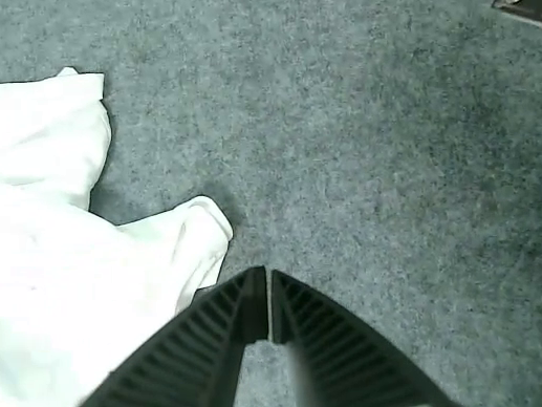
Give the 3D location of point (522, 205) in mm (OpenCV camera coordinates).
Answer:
(144, 1, 265)

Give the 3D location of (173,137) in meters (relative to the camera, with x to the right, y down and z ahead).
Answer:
(-0.063, -0.043, 0.311)

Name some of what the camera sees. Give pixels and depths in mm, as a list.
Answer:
- crumpled white shirt [34, 263]: 325 mm

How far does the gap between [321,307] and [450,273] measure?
18.3cm

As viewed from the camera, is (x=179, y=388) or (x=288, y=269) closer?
(x=179, y=388)

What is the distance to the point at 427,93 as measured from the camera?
0.915ft

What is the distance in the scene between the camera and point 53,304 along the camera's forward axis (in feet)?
1.059

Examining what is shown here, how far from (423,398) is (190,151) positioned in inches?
9.79

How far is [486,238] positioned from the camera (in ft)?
0.880

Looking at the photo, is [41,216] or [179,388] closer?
[179,388]

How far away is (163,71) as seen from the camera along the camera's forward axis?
315 mm

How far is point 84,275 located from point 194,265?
7.9 centimetres

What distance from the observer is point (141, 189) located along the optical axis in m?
0.314

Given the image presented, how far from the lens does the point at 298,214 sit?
291mm

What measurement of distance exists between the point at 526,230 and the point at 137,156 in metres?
0.243

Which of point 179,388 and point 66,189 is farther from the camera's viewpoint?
point 66,189

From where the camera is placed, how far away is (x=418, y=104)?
280 mm

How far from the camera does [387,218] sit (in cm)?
28.0
